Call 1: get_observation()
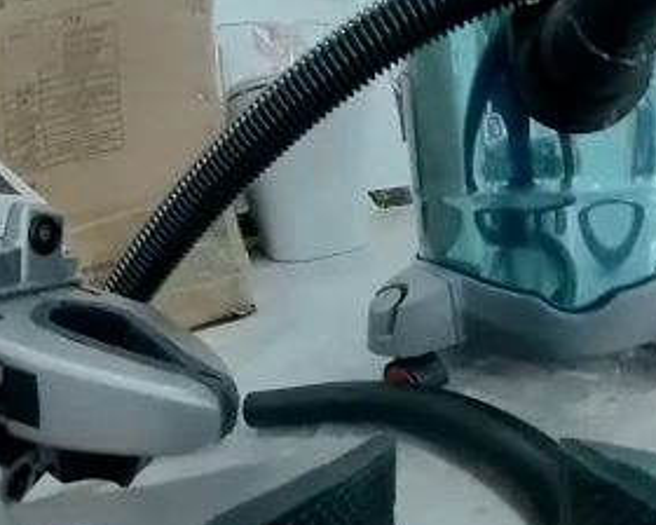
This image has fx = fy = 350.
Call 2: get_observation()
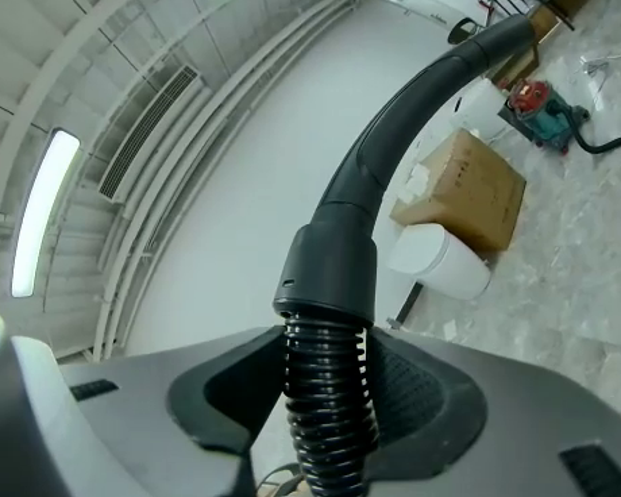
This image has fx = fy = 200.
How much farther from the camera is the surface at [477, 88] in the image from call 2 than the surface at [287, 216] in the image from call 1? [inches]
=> 18.3 inches
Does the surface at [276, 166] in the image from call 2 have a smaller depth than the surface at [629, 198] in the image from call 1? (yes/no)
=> no
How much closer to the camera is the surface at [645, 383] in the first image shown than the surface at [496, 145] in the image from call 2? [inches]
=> 49.7 inches
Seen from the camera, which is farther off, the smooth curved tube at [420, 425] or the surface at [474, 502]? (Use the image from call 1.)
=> the smooth curved tube at [420, 425]
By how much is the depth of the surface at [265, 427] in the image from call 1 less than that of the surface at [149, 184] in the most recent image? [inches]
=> 47.2 inches
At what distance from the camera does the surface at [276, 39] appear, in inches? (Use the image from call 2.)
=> 59.4 inches
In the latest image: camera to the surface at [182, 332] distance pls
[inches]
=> 77.7 inches
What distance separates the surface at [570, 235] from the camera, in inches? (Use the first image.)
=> 7.8 inches
